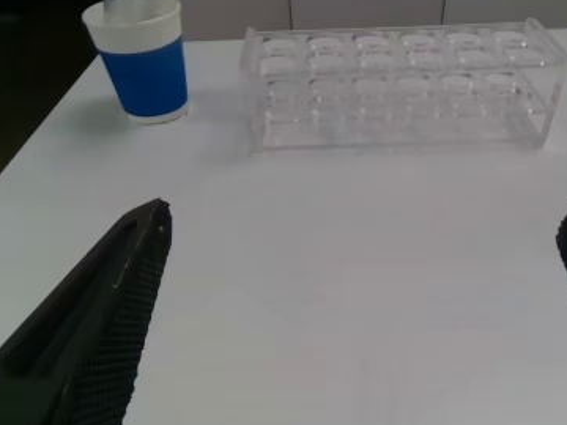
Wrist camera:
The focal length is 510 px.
Input: If I'm looking through this camera, how far away is the empty rack at (x=400, y=85)?
Output: 38.3 centimetres
Input: The blue-and-white paper cup at (x=145, y=59) — depth?
Output: 42.4 centimetres
Input: please estimate depth for point (x=32, y=110)
Output: 223.0 centimetres
Input: which of point (x=312, y=131) and point (x=492, y=421) does the camera see from farther away
Output: point (x=312, y=131)
Input: Which of the two, point (x=11, y=153) or point (x=16, y=93), is further from the camera?
Output: point (x=16, y=93)
Input: Along the viewing direction, how far away is point (x=226, y=291)?
Output: 30.3 centimetres
Input: How far away does point (x=307, y=395) sit from the point where this was shot?
Output: 24.7 centimetres
